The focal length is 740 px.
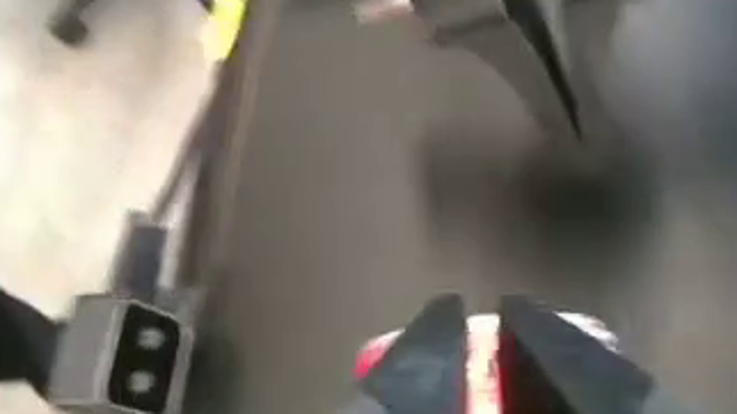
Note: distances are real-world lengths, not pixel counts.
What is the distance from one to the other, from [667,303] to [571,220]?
5.1 cm

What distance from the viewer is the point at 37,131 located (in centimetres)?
168.5

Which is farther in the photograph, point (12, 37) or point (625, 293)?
point (12, 37)

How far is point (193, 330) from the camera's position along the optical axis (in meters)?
0.340

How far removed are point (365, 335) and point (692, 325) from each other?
0.427ft

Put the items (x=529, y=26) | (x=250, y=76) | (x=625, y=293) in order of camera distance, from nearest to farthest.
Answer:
(x=529, y=26) → (x=625, y=293) → (x=250, y=76)

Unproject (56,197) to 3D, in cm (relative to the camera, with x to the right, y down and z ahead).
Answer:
(-64.2, -1.9, 157.4)

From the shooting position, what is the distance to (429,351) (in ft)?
0.272

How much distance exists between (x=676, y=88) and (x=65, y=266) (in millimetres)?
1384

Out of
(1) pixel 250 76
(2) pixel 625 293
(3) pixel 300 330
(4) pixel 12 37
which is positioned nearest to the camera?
(2) pixel 625 293

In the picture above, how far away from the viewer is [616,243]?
292mm

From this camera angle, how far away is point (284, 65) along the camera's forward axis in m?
0.394

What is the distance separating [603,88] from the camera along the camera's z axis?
1.058 ft

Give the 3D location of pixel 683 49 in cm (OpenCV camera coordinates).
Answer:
(13.8, -6.9, 31.6)

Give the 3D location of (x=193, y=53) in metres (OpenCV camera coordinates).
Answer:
(-0.372, -0.328, 1.610)

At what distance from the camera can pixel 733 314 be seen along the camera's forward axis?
0.266 m

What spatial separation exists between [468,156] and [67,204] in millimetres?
1390

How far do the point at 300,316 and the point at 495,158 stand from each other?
0.110 m

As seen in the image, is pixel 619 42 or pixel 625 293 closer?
pixel 625 293

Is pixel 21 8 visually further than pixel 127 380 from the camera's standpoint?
Yes

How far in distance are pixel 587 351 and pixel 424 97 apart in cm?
28.0

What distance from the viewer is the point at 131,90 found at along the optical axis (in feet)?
5.346

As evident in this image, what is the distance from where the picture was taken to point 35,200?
1.596m
